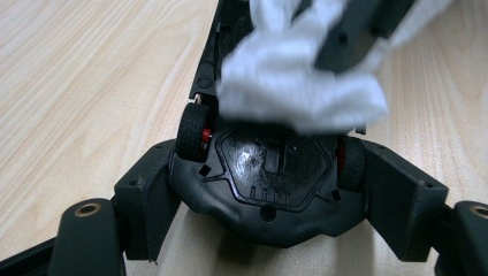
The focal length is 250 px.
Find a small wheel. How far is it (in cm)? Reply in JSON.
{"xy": [192, 129], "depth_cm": 7.7}
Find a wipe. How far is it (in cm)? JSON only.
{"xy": [273, 90], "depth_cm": 7.2}
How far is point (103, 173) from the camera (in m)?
0.12
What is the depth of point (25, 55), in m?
0.17
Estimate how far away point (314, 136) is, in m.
0.08
